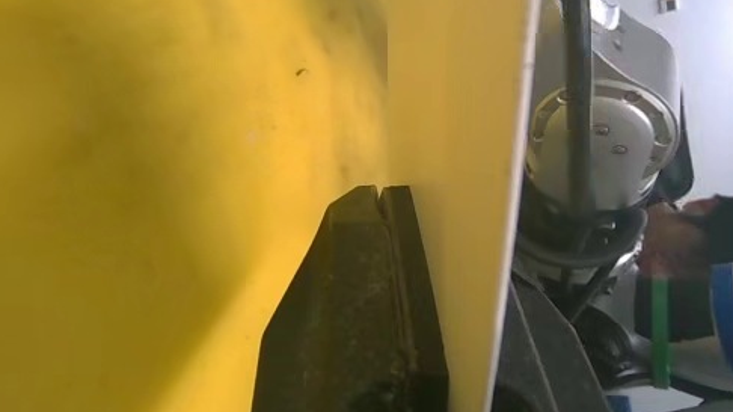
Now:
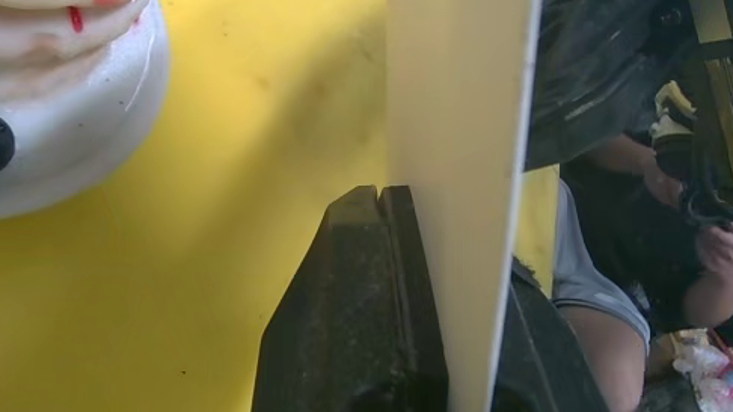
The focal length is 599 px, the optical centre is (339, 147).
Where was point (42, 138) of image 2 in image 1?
out of view
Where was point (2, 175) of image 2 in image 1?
out of view
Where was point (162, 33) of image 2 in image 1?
out of view
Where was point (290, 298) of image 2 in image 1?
on the gripper
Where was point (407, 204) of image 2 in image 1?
on the gripper
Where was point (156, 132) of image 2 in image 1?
out of view
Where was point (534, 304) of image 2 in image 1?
on the gripper
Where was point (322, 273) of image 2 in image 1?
on the gripper
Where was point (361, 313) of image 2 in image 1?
on the gripper
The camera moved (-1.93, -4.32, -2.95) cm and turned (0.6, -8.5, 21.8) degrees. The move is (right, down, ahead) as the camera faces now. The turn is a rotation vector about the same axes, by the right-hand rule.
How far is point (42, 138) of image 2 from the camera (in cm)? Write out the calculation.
Match in image 1: out of view, so can't triangulate
Depth by eye ≈ 11.2 cm
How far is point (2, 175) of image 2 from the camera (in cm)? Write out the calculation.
Match in image 1: out of view, so can't triangulate
Depth by eye ≈ 10.3 cm
